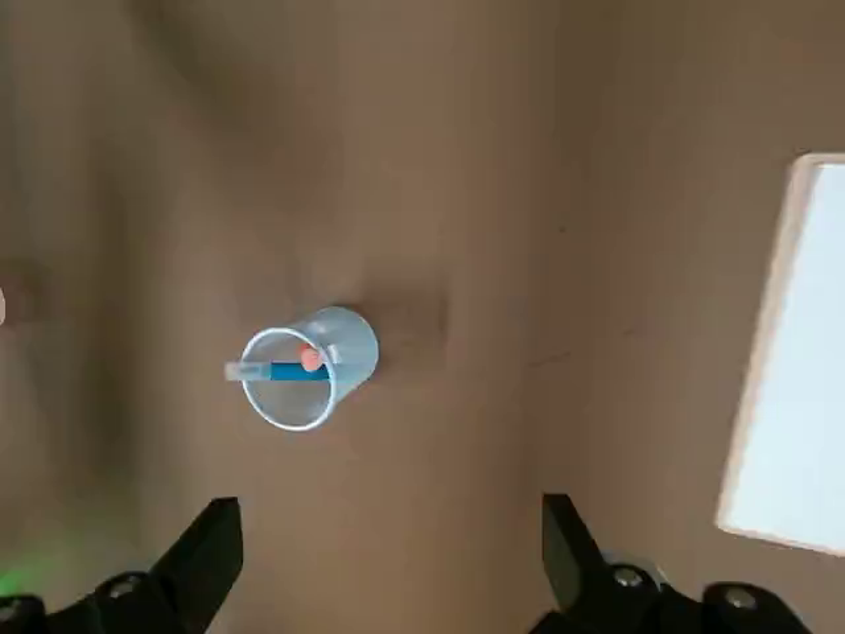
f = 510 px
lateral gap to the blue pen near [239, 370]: 14.8 cm to the left
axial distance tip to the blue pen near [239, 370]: 27.2 cm
